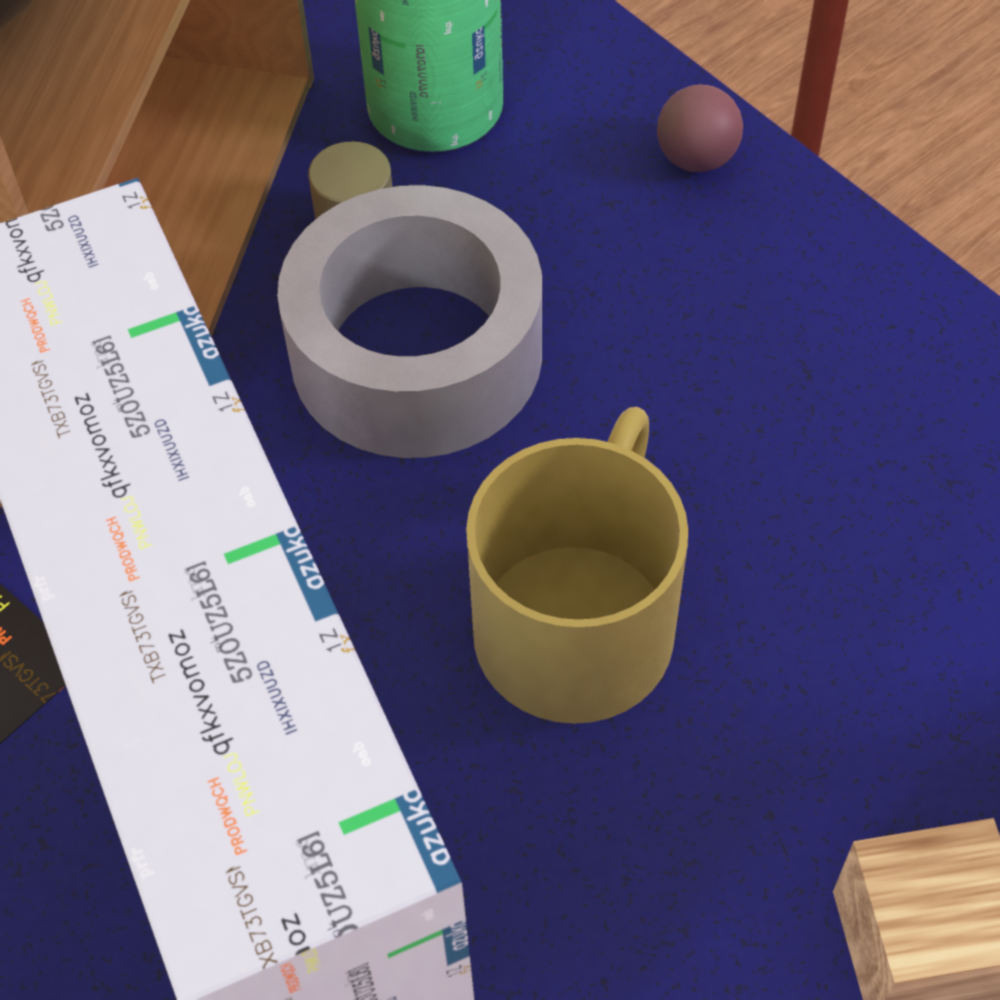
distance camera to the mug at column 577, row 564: 27.8 inches.
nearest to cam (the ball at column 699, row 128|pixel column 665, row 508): Pixel column 665, row 508.
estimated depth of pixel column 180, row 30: 33.3 inches.
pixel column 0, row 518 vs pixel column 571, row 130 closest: Pixel column 0, row 518.
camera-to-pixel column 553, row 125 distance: 33.2 inches.
